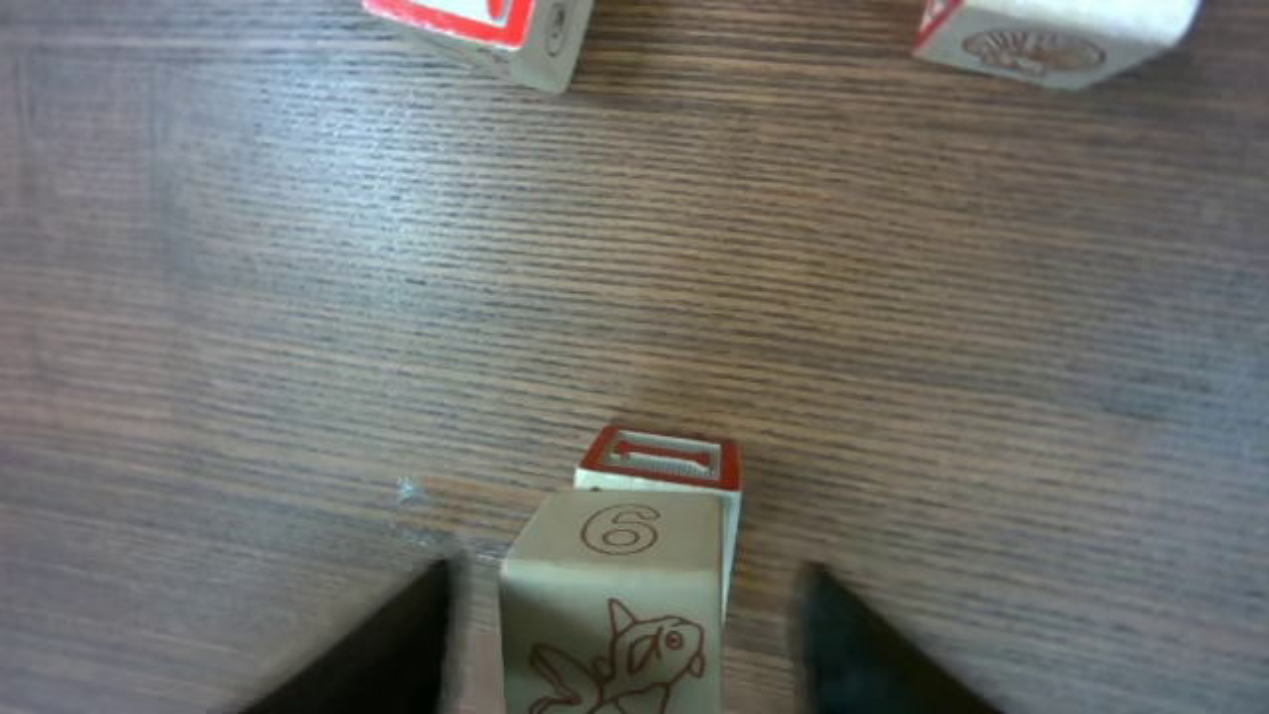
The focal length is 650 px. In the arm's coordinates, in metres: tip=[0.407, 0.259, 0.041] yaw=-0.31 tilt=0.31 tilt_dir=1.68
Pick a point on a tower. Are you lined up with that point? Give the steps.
Tower: at (617, 582)
Going straight down, the gripper lands at: (627, 591)
Error right in the image: about -0.001 m
Error up in the image: about 0.006 m
Image right, in the arm's axes = (cos(yaw), sin(yaw)) = (cos(-0.31), sin(-0.31)) = (0.952, -0.305)
Image up, in the arm's axes = (-sin(yaw), cos(yaw)) = (0.305, 0.952)
Move = error right * image right + error up * image up = -0.001 * (0.952, -0.305) + 0.006 * (0.305, 0.952) = (0.001, 0.006) m
New position = tip + move = (0.407, 0.259) + (0.001, 0.006) = (0.408, 0.265) m
Distance to move = sqrt(0.001^2 + 0.006^2) = 0.006 m
Lined up (within 0.02 m)? 0.006 < 0.02, so yes
